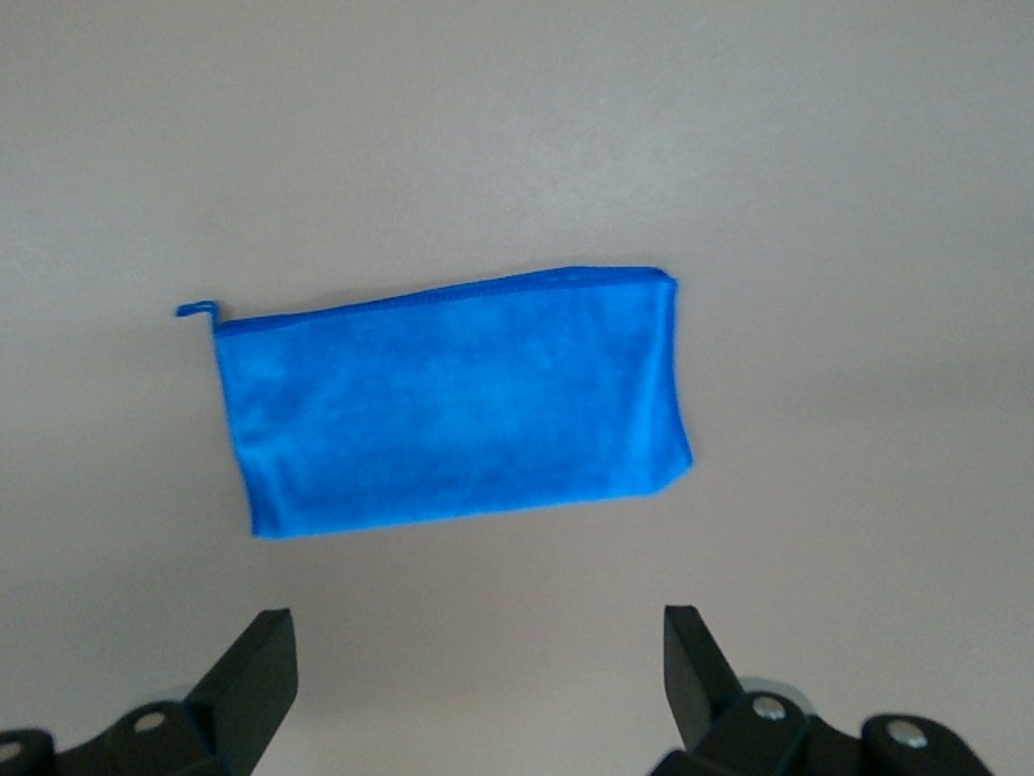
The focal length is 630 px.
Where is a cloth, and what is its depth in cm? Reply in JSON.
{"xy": [519, 392], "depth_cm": 39.2}
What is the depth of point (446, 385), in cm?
39.1
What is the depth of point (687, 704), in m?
0.127
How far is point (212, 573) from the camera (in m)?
0.414
